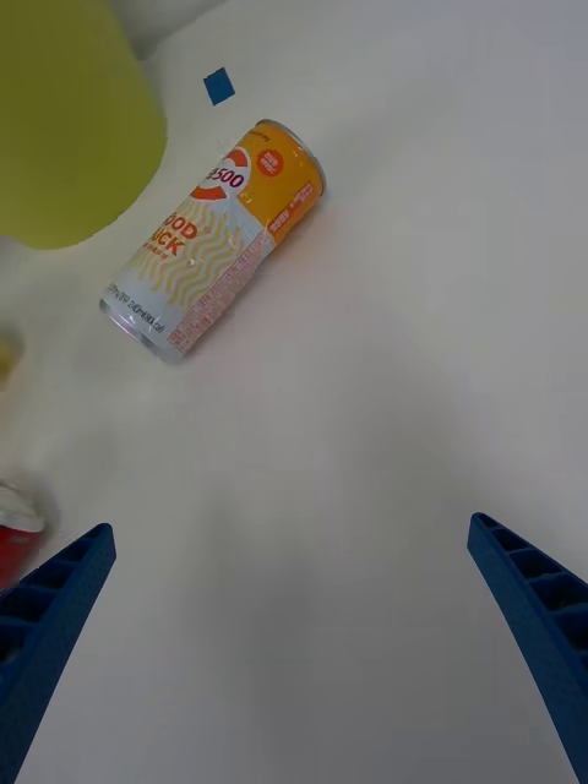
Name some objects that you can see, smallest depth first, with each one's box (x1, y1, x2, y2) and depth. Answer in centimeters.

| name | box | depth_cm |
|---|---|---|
| orange and white can | [100, 120, 326, 363] | 23.6 |
| yellow object | [0, 0, 165, 249] | 28.6 |
| small blue square | [203, 67, 235, 105] | 35.9 |

